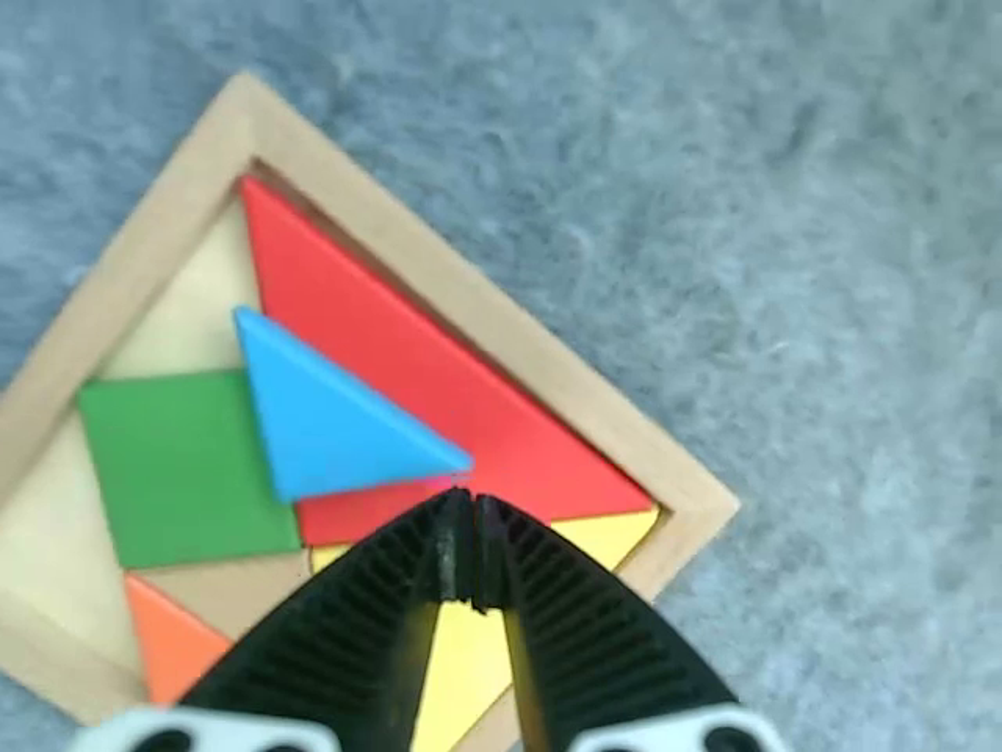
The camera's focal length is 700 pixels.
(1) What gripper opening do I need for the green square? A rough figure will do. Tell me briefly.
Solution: Maybe 30 millimetres.
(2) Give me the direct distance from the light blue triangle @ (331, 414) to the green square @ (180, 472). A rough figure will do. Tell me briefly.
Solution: 31 millimetres or so.
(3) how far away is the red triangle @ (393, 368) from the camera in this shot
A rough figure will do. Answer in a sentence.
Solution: It's about 129 millimetres away.
